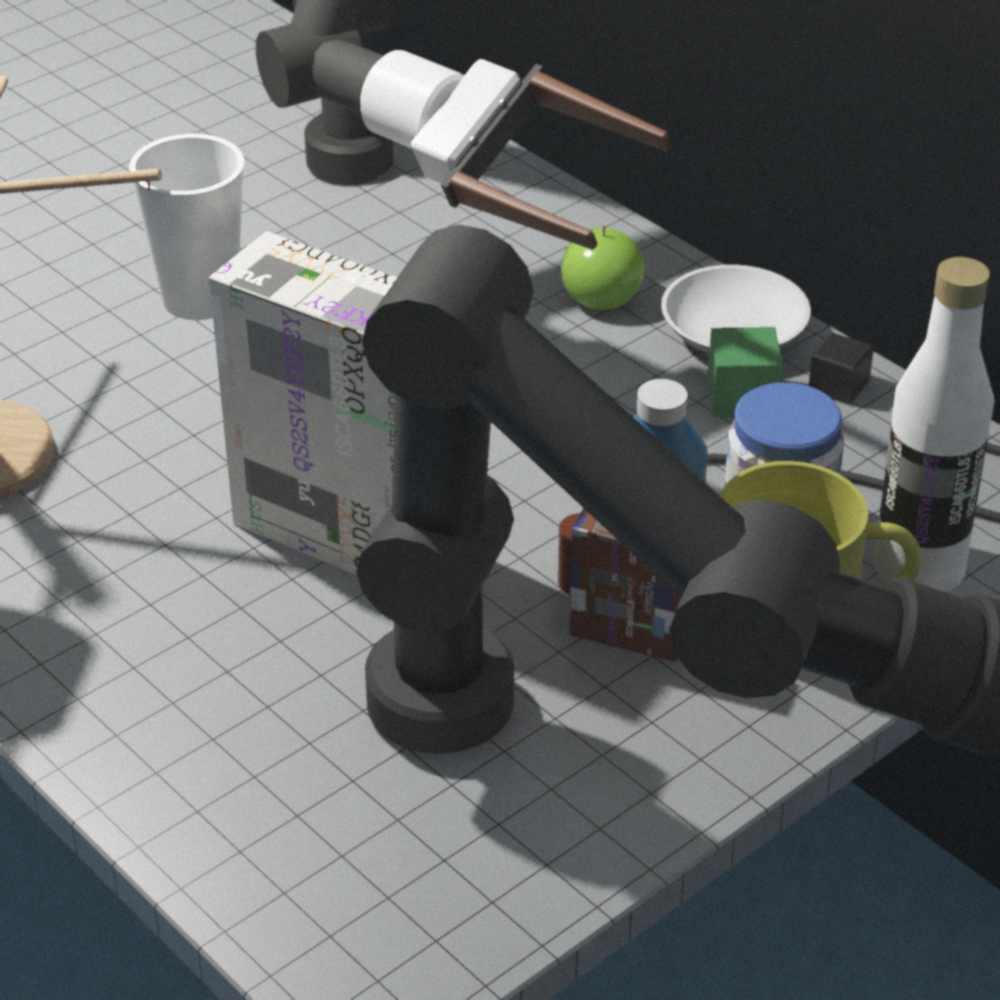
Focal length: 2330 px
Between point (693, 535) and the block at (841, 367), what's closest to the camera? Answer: point (693, 535)
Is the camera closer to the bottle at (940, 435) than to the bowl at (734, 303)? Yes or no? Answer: yes
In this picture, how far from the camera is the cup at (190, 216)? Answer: 1.46 m
